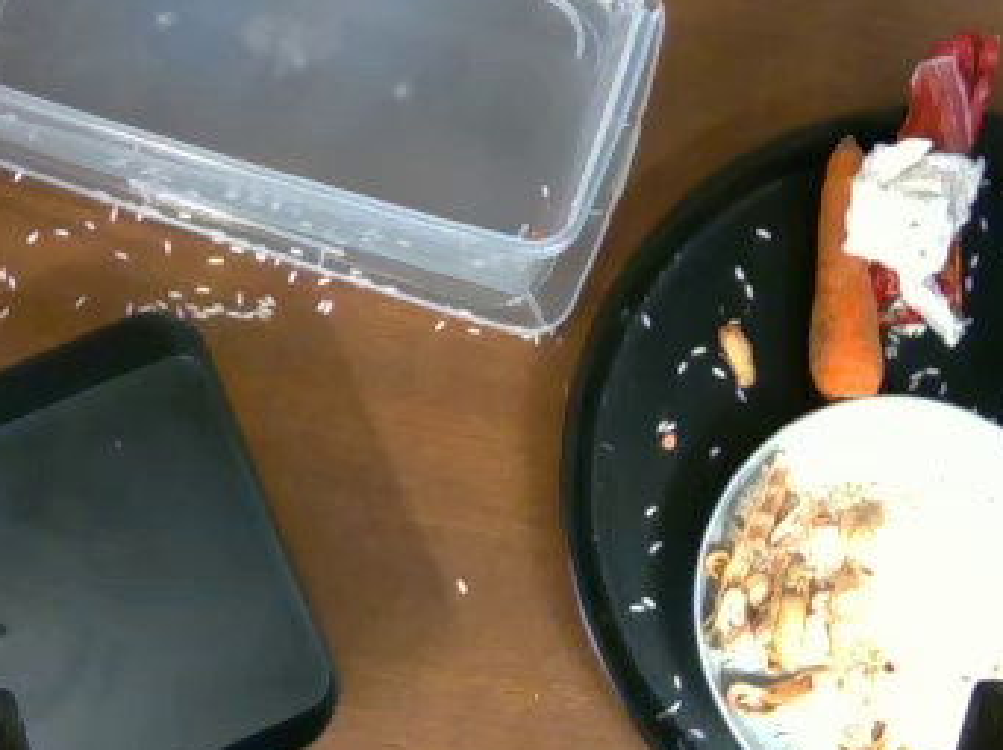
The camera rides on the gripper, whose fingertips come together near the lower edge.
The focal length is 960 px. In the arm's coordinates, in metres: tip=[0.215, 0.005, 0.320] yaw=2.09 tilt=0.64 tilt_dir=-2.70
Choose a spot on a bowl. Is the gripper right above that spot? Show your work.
Bowl: pixel (907, 445)
Going straight down, the gripper lands at: (456, 618)
Gap right in the image ≈ 0.202 m
Gap up in the image ≈ 0.078 m
Image right, in the arm's axes = (cos(yaw), sin(yaw)) = (cos(2.09), sin(2.09)) = (-0.496, 0.868)
Image up, in the arm's axes = (-sin(yaw), cos(yaw)) = (-0.868, -0.496)
Move = gap right * image right + gap up * image up = 0.202 * (-0.496, 0.868) + 0.078 * (-0.868, -0.496) = (-0.168, 0.137) m
New position = tip + move = (0.215, 0.005) + (-0.168, 0.137) = (0.047, 0.142) m
Length of the move = sqrt((-0.168)^2 + 0.137^2) = 0.217 m
Lined up (within 0.02 m)? 0.217 >= 0.02, so no
